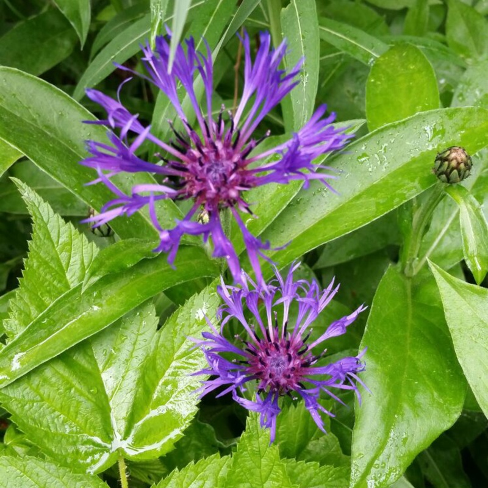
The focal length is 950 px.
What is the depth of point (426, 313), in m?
0.27
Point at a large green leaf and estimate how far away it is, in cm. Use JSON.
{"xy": [399, 86], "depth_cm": 28.9}
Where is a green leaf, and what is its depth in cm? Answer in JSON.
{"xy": [169, 381], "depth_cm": 25.3}
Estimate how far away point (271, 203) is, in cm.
26.4
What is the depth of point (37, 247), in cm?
25.6
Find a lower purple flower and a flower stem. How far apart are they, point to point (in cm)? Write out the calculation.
Lower purple flower: pixel (278, 348), depth: about 26.6 cm
Flower stem: pixel (420, 230), depth: about 27.6 cm
Gap across the image: about 5.4 cm
Depth gap = 27.6 - 26.6 = 1.0 cm
Straight-line distance = sqrt(gap across the image^2 + depth gap^2) = sqrt(5.4^2 + 1.0^2) = 5.5 cm
